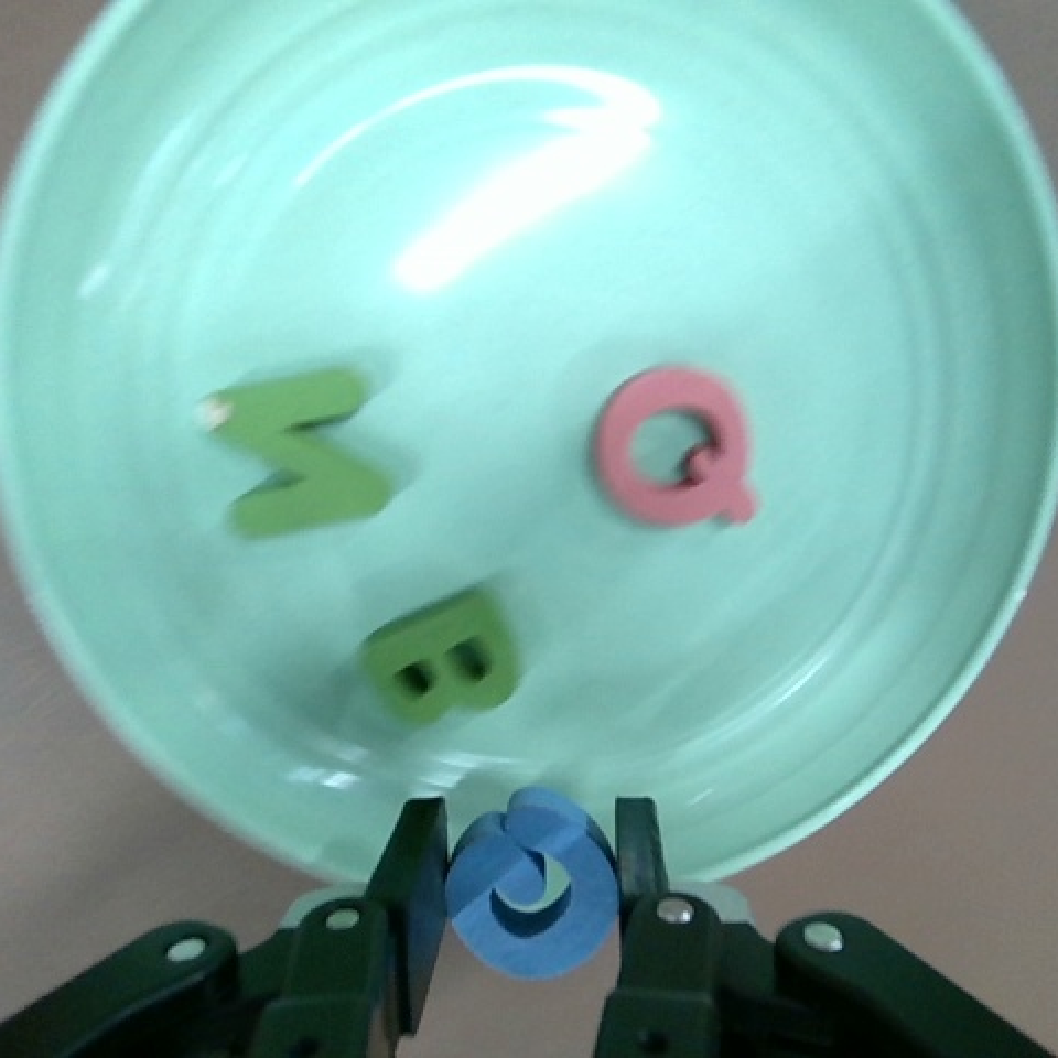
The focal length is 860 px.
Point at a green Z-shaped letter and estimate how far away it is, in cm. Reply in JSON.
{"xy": [322, 486], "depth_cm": 17.0}
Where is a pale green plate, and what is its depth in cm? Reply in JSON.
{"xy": [783, 197], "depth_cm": 17.2}
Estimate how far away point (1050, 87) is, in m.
0.177
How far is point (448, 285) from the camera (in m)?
0.169
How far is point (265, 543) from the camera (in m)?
0.176
